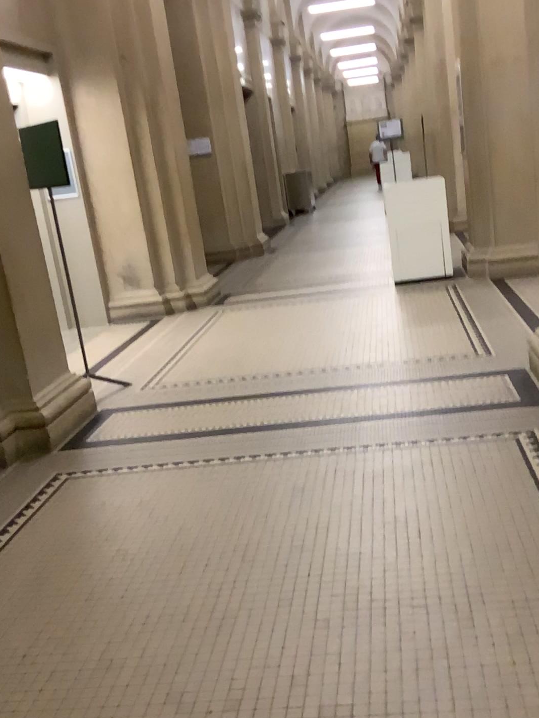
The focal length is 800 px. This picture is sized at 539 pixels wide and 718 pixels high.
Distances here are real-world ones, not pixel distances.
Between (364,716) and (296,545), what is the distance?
38.5 inches

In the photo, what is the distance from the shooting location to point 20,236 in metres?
4.59

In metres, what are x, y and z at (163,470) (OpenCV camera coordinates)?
(-0.52, 0.55, 3.96)

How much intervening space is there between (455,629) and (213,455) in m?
1.91

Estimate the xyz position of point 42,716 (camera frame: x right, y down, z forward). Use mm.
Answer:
(-632, 999, 2273)

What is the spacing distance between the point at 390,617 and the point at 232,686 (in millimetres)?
533

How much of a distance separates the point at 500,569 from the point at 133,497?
1.75 m

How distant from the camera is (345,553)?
9.49 feet

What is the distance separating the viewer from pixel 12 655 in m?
2.59

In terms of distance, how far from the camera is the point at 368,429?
405 centimetres

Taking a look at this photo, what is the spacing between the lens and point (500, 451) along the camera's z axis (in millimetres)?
3561

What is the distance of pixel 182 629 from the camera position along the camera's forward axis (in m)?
2.58

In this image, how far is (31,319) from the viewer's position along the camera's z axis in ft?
15.3

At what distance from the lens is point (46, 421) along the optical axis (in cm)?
454

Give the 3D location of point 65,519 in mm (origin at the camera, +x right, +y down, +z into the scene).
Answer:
(-894, 706, 3559)

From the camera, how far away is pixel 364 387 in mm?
4712
